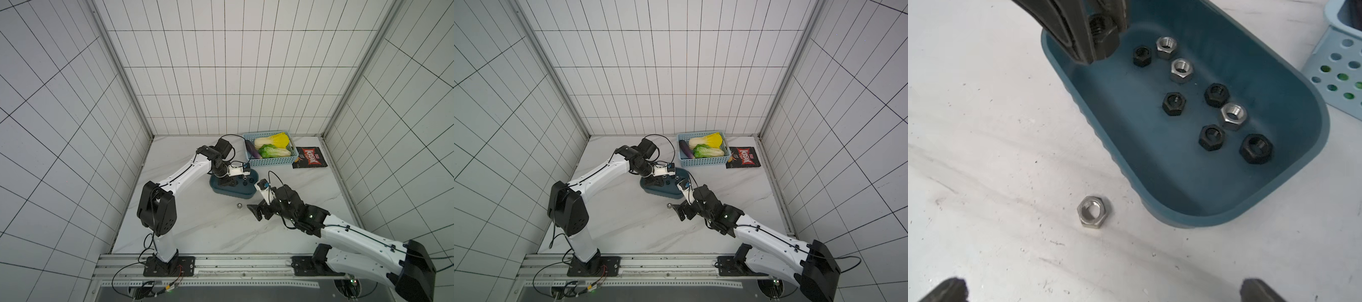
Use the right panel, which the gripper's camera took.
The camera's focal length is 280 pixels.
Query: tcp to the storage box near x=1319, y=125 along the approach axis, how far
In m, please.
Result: 0.131 m.
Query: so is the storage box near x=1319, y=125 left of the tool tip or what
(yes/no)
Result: No.
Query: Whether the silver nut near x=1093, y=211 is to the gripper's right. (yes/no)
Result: No.
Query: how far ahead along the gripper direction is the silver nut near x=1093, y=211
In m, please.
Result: 0.138 m.
